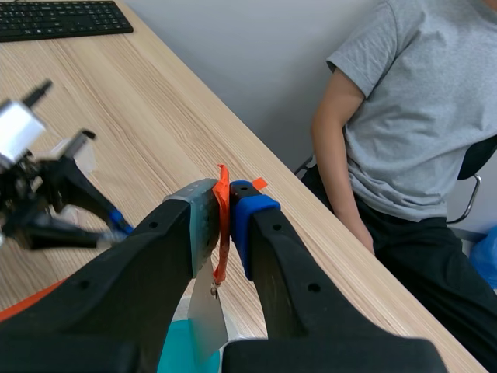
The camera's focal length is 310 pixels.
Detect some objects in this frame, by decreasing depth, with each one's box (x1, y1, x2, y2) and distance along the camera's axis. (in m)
1. black chair: [294, 135, 497, 224]; 0.837 m
2. black keyboard: [0, 1, 134, 42]; 0.592 m
3. teal plastic container: [157, 319, 221, 373]; 0.324 m

